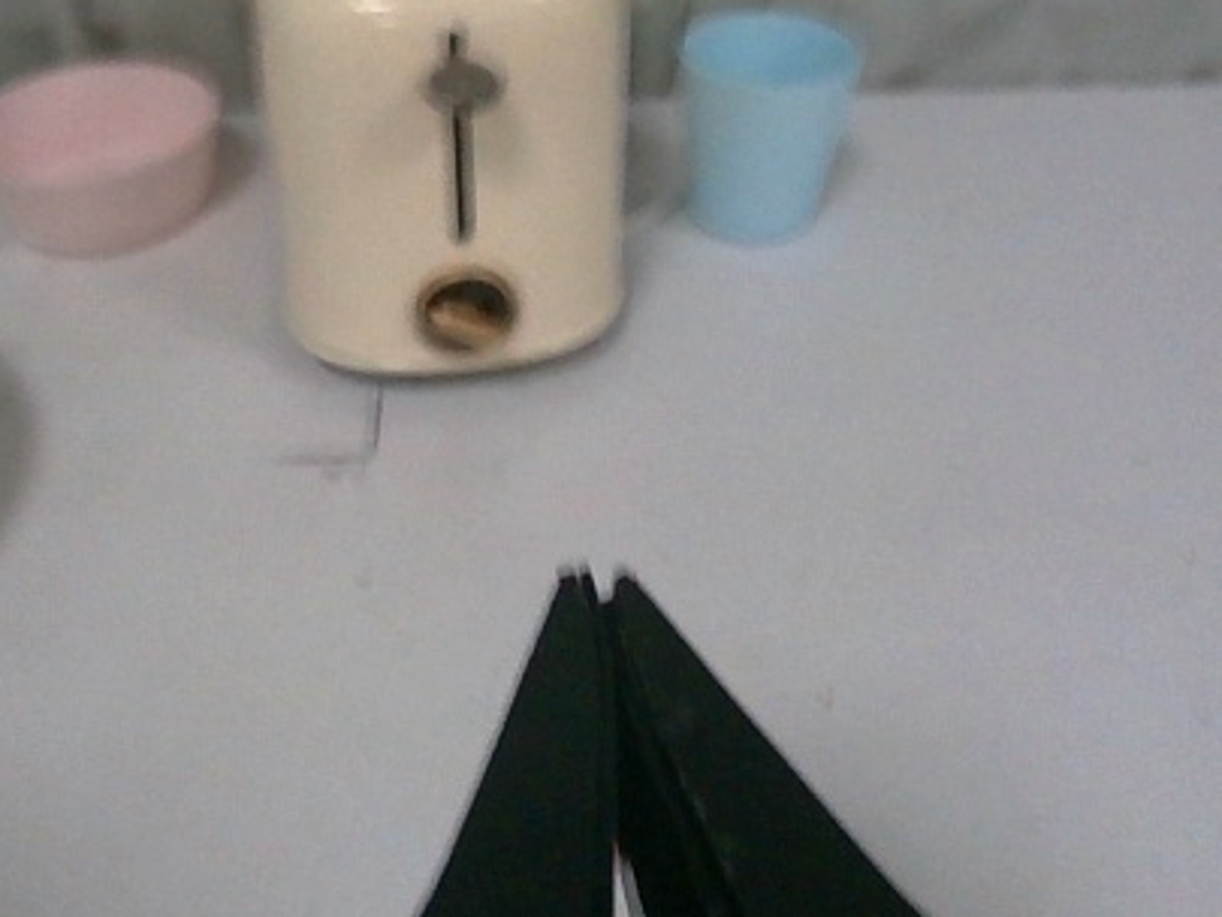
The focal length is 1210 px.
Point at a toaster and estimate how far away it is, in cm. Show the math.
Position in the image: (439, 61)
Opposite edges: (264, 99), (623, 99)
Size in the image = 623 − 264 = 359 px
Physical size ≈ 12.6 cm
Distance = focal length × physical size ÷ size in the image = 1210 × 12.6 ÷ 359 = 42.5 cm
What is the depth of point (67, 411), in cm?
46.4
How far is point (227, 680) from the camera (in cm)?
36.0
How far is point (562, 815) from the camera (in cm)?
7.3
